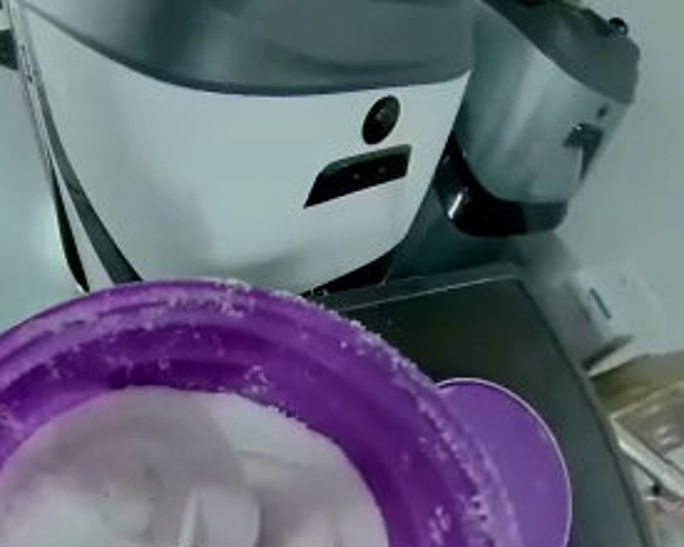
Measured from the camera, the farther of the surface at (314, 242) and the surface at (98, 160) is the surface at (314, 242).
The distance separating the surface at (143, 262) and the surface at (1, 135) is roughly 2.08 m.
For the surface at (1, 135) versus the surface at (205, 259), closer to the camera is the surface at (205, 259).
